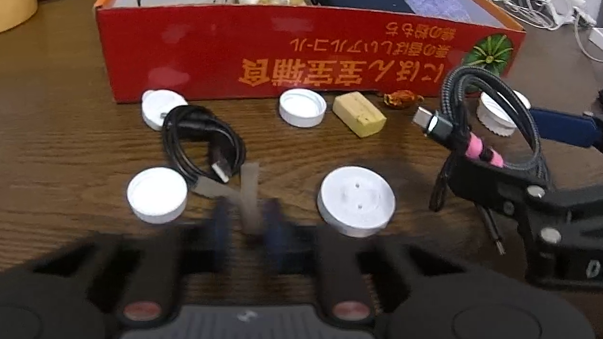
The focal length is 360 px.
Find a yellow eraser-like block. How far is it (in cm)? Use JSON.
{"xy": [359, 115], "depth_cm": 21.9}
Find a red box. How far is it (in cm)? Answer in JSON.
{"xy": [295, 60], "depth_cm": 22.3}
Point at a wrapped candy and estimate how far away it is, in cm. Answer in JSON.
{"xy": [399, 98], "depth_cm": 23.8}
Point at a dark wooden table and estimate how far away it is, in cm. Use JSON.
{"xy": [8, 151], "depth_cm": 19.5}
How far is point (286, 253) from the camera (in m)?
0.096
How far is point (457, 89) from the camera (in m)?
0.163
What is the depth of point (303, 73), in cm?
23.1
